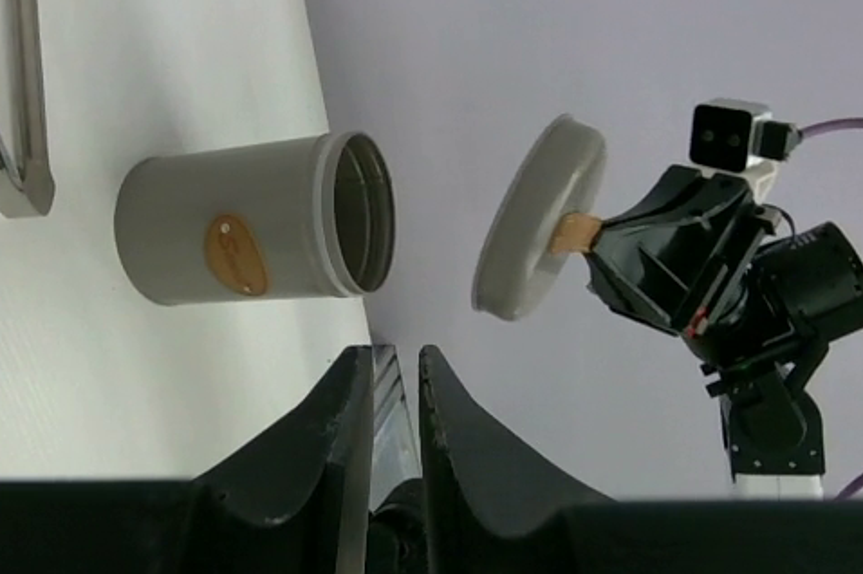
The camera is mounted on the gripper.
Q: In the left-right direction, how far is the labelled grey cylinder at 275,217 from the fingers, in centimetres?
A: 6.8 centimetres to the left
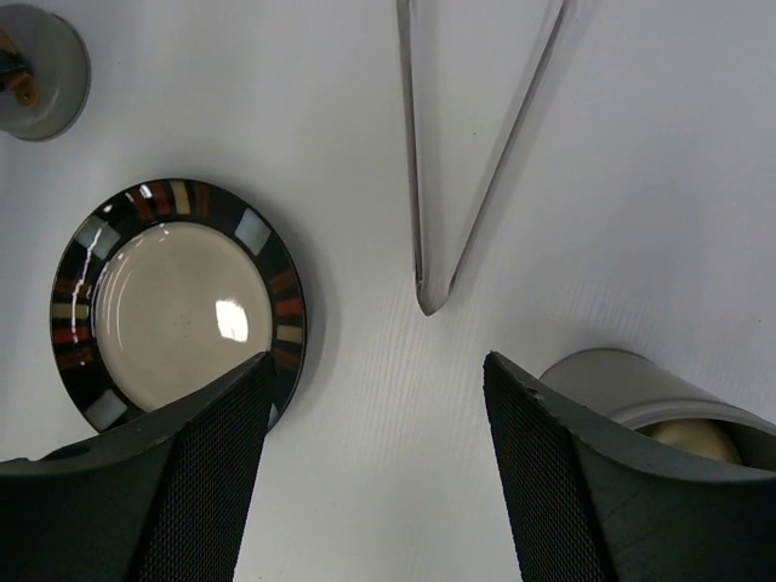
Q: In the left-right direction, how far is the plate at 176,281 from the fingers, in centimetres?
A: 16.4 centimetres to the left
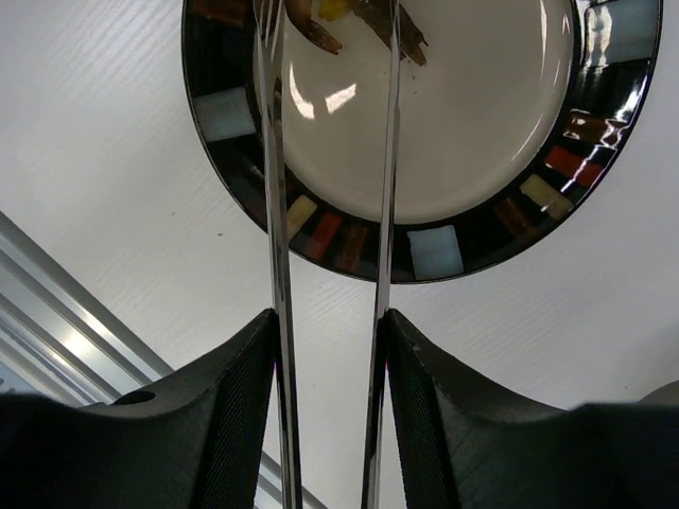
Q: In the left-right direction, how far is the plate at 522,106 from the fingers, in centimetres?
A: 9.8 centimetres to the right
